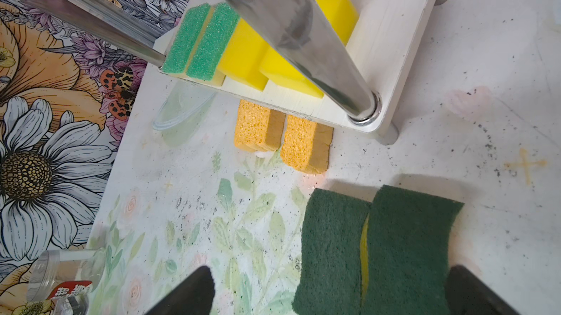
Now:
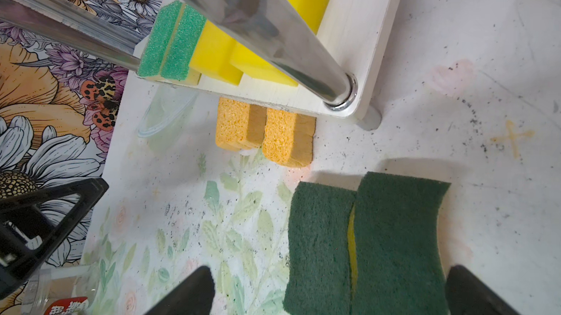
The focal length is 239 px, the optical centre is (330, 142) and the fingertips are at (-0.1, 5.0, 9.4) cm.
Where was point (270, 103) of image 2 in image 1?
[294, 111]
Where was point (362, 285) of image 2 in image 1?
[372, 293]
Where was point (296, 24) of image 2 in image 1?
[336, 46]
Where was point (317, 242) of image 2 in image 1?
[330, 248]
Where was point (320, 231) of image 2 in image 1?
[333, 238]
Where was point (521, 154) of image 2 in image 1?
[533, 182]
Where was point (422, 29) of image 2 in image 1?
[443, 53]
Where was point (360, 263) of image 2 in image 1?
[372, 272]
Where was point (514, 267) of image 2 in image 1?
[520, 289]
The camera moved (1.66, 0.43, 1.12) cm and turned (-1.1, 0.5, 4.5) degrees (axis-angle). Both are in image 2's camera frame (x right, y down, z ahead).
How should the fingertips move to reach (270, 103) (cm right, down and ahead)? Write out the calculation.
In image 1: (294, 111)
Lens distortion: small
With the camera's turn undone = (294, 111) rotated by (1.1, -0.5, -4.5) degrees = (289, 109)
Disparity in x = 289 - 270 = 19 px
Pixels from centre = 289 - 330 = -41 px
Depth = (focal length * move right - pixels from centre * move ahead) / disparity = (239 * 1.66 - (-41) * 1.12) / 19 = (396.74 - (-45.92)) / 19 = 442.66 / 19 = 23.3 cm
Right of the camera ~ -5.8 cm
Down from the camera ~ -3.6 cm
From the fingertips = (right, down, depth) - fingertips = (-5.8, -3.6, 23.3) - (-0.1, 5.0, 9.4) = (-5.7, -8.6, 13.9) cm
If I closed now, would that point be between the fingertips? no
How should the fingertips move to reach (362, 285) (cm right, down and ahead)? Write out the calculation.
In image 1: (372, 293)
Lens distortion: small
With the camera's turn undone = (372, 293) rotated by (1.1, -0.5, -4.5) degrees = (381, 283)
Disparity in x = 381 - 362 = 19 px
Pixels from centre = 381 - 330 = 51 px
Depth = (focal length * move right - pixels from centre * move ahead) / disparity = (239 * 1.66 - 51 * 1.12) / 19 = (396.74 - 57.12) / 19 = 339.62 / 19 = 17.9 cm
Right of the camera ~ 2.4 cm
Down from the camera ~ 10.0 cm
From the fingertips = (right, down, depth) - fingertips = (2.4, 10.0, 17.9) - (-0.1, 5.0, 9.4) = (2.5, 5.0, 8.5) cm
If I closed now, would that point be between the fingertips? no
